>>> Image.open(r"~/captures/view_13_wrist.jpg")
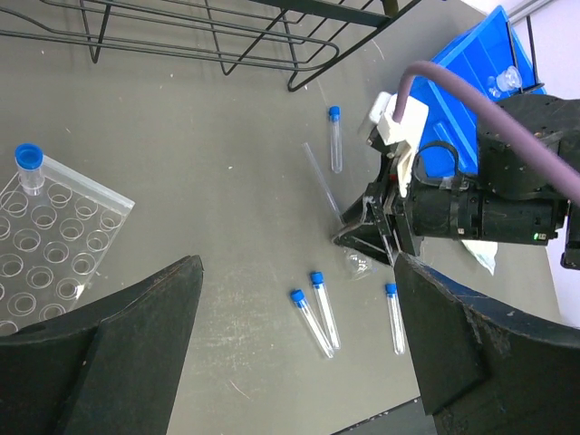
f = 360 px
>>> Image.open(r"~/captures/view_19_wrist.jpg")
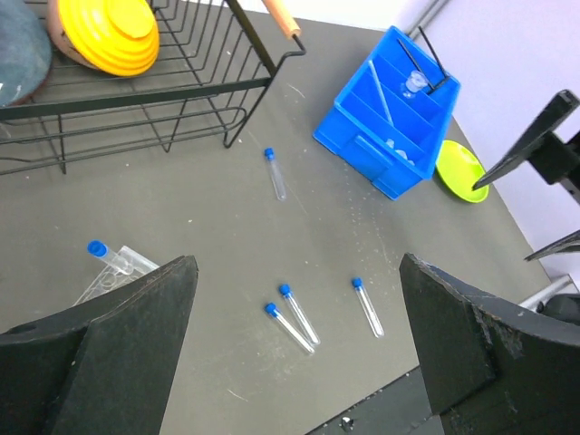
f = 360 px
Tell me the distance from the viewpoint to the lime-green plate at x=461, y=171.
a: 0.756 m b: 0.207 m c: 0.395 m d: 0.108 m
a
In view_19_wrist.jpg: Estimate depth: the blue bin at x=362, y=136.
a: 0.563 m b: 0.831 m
a
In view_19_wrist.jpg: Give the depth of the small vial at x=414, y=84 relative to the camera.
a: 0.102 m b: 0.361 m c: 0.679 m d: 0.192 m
c
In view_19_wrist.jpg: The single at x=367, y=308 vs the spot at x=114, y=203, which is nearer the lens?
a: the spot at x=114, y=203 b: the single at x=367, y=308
a
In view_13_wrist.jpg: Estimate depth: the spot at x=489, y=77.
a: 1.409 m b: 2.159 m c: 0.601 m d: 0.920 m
c
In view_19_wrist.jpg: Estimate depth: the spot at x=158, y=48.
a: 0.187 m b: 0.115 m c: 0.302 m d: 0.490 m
d
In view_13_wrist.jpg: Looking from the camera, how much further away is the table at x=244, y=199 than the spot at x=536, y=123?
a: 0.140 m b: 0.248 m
a
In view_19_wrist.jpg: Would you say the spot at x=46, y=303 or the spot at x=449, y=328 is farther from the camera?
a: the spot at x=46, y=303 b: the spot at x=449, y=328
a
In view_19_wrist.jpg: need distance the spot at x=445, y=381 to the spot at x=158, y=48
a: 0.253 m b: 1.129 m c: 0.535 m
c
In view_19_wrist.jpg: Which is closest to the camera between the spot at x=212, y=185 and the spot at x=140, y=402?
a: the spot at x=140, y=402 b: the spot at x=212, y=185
a
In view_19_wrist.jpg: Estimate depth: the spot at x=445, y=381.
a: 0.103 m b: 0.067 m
a
